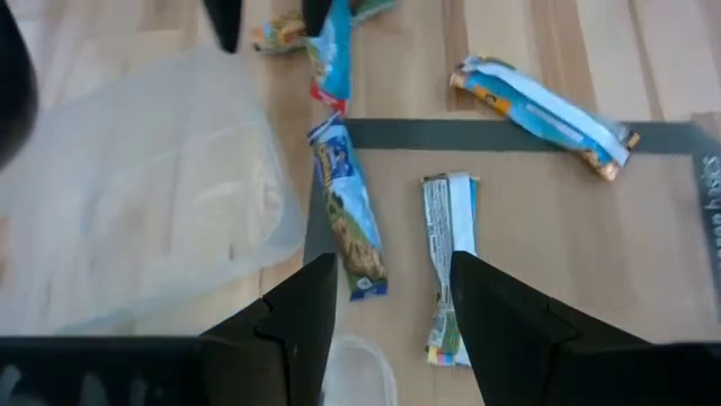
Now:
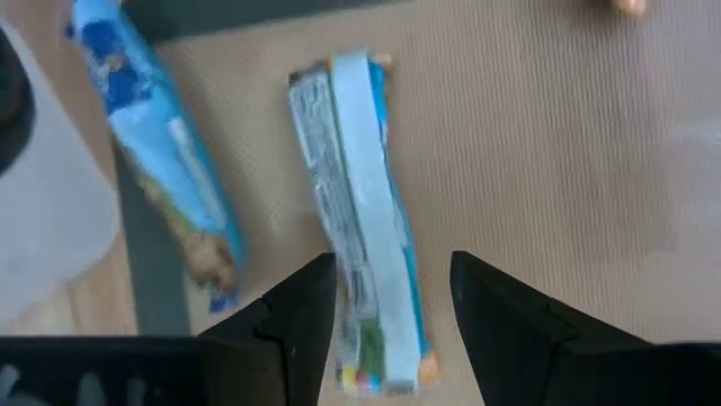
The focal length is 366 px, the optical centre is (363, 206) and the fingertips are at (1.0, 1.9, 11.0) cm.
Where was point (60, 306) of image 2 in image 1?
[252, 282]
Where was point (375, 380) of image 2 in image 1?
[448, 358]
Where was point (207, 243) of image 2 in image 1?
[374, 251]
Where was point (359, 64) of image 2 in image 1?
[464, 178]
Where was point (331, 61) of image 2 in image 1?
[448, 175]
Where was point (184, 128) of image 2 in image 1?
[366, 192]
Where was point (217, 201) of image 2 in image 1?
[378, 232]
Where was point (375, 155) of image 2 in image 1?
[468, 223]
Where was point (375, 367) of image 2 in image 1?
[451, 347]
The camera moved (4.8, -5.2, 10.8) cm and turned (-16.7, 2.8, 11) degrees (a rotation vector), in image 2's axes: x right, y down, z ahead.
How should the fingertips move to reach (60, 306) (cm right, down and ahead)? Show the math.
In image 1: (252, 282)
Lens distortion: small
With the camera's turn undone = (252, 282) rotated by (16.7, -2.8, -11) degrees = (242, 196)
Parallax in x = 242 - 60 = 182 px
Pixels from centre = 242 - 363 = -121 px
Depth = (focal length * move right - pixels from centre * move ahead) / parallax = (366 * 4.8 - (-121) * 10.8) / 182 = (1756.8 - (-1306.8)) / 182 = 3063.6 / 182 = 16.8 cm
Right of the camera ≈ -14.1 cm
Down from the camera ≈ 4.7 cm
Offset = (right, down, depth) - fingertips = (-14.1, 4.7, 16.8) - (1.0, 1.9, 11.0) = (-15.1, 2.8, 5.8) cm
Would the fingertips close on that exact spot? no
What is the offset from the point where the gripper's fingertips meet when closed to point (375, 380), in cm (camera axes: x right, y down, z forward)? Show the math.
In image 1: (448, 358)
Lens distortion: small
With the camera's turn undone = (448, 358) rotated by (16.7, -2.8, -11) degrees = (440, 228)
Parallax in y = 228 - 380 = -152 px
Pixels from centre = 228 - 206 = 22 px
Depth = (focal length * move down - pixels from centre * move ahead) / parallax = (366 * (-5.2) - 22 * 10.8) / (-152) = (-1903.2 - 237.6) / (-152) = -2140.8 / (-152) = 14.1 cm
Right of the camera = (x - centre x) * depth / focal length = (375 - 363) * 14.1 / 366 = 0.5 cm
Down from the camera = (y - centre y) * depth / focal length = (380 - 206) * 14.1 / 366 = 6.7 cm
Offset = (right, down, depth) - fingertips = (0.5, 6.7, 14.1) - (1.0, 1.9, 11.0) = (-0.5, 4.8, 3.1) cm
Would the fingertips close on that exact spot? no
